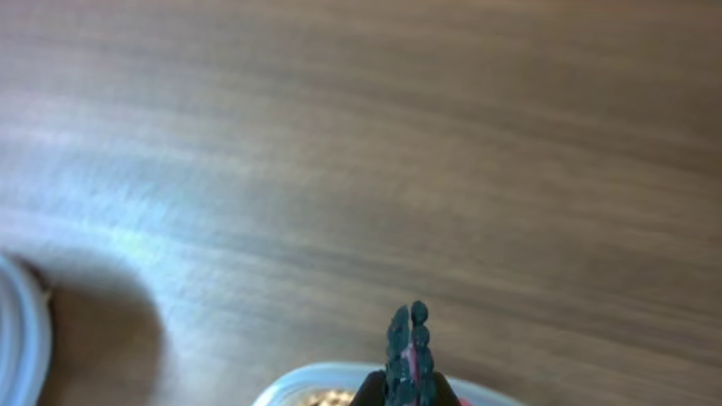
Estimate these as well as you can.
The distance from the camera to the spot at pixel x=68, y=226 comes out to 0.377 m.
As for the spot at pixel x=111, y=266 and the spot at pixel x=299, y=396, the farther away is the spot at pixel x=111, y=266.
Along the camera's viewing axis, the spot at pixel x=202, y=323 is 0.336 m out.
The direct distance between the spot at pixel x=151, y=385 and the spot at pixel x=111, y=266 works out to 0.088 m.
